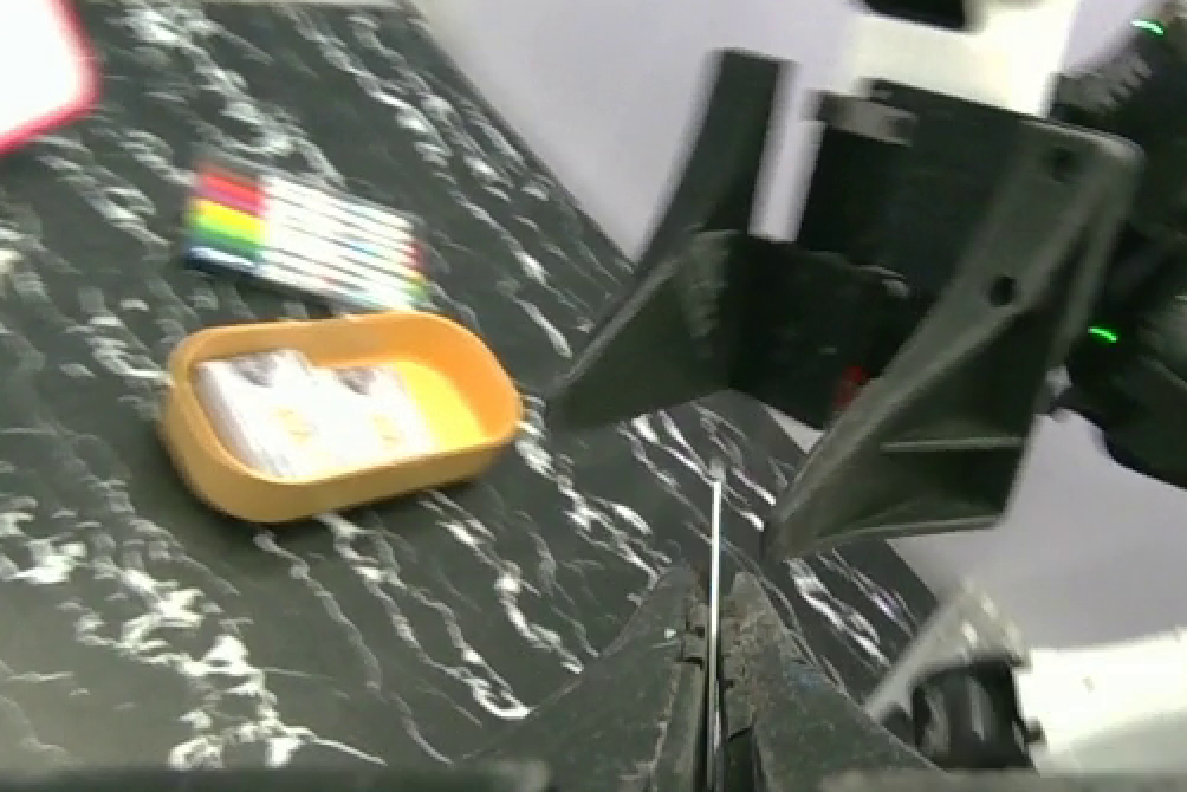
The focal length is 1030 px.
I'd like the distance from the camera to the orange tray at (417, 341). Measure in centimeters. 63.4 cm
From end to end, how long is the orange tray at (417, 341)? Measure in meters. 0.197 m
